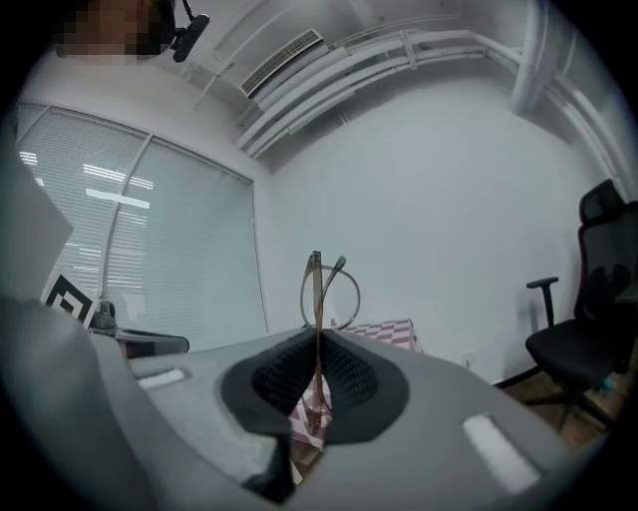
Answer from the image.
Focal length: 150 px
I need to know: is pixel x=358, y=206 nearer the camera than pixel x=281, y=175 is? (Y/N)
Y.

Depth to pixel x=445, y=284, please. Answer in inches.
30.1

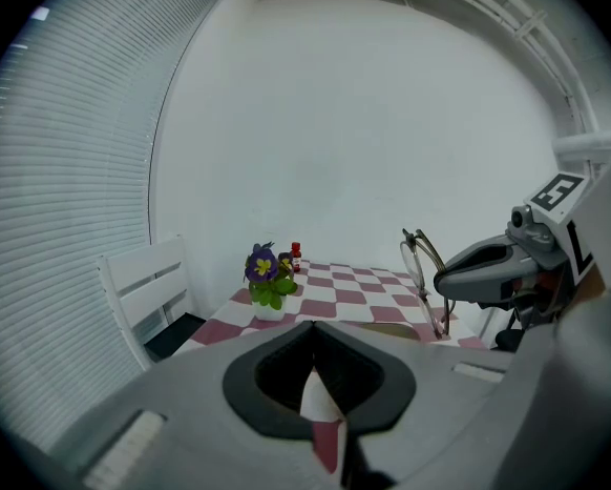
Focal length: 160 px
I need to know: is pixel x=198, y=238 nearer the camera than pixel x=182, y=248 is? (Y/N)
N.

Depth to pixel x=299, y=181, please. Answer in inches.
25.2

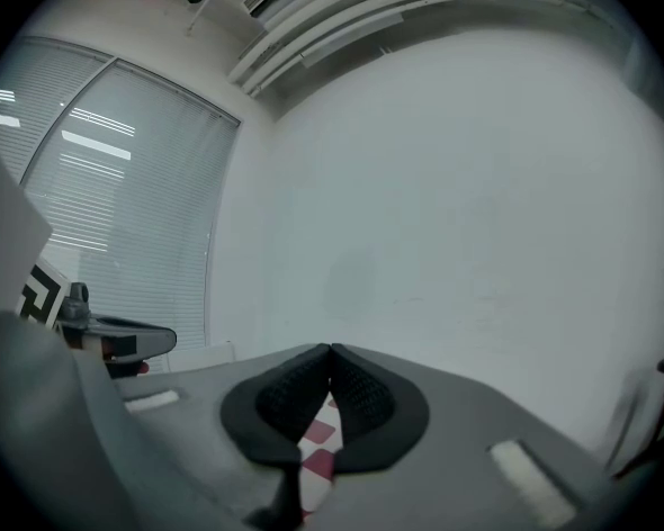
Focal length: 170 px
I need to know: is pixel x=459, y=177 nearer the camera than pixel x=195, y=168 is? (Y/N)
Y.

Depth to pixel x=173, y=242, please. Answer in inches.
25.5

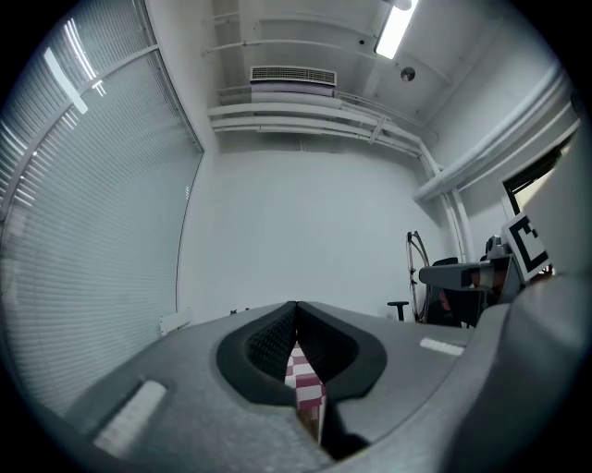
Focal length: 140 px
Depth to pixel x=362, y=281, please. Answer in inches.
49.4

